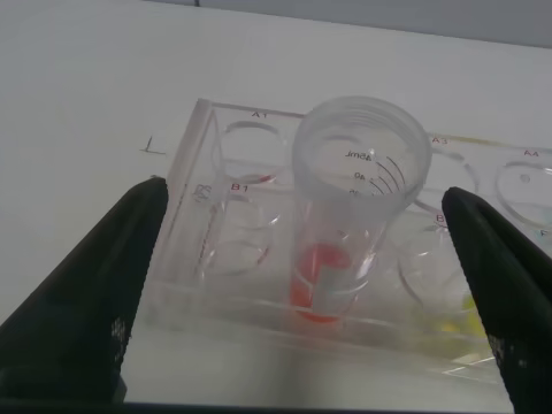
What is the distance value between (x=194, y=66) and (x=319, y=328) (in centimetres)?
19.9

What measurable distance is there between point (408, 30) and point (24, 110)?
11.34 inches

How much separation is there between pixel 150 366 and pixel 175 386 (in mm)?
15

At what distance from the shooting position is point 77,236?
7.86 inches

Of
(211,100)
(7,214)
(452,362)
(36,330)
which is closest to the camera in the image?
(36,330)

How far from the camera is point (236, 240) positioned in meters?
0.193

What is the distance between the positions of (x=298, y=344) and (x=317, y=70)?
0.617 ft

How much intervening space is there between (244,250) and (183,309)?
4.1 cm

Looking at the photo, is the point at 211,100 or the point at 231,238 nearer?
the point at 231,238

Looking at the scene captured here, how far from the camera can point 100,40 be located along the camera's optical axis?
28.1 cm

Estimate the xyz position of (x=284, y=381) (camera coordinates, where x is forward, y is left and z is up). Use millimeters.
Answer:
(164, -4, -77)

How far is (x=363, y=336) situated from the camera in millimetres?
174

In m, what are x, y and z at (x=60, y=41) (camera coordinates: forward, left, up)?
(0.280, 0.163, 0.125)

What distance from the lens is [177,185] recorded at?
0.216 meters

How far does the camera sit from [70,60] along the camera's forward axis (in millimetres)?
270

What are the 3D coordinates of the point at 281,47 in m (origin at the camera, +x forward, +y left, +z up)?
(0.279, -0.004, 0.119)

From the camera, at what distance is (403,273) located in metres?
0.186

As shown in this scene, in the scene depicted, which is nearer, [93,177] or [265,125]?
[93,177]

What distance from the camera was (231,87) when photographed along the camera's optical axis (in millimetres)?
257

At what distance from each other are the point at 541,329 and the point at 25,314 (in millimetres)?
102

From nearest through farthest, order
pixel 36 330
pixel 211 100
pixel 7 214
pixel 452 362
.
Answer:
pixel 36 330, pixel 452 362, pixel 7 214, pixel 211 100

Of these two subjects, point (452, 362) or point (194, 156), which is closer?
point (452, 362)

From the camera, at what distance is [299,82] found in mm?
261
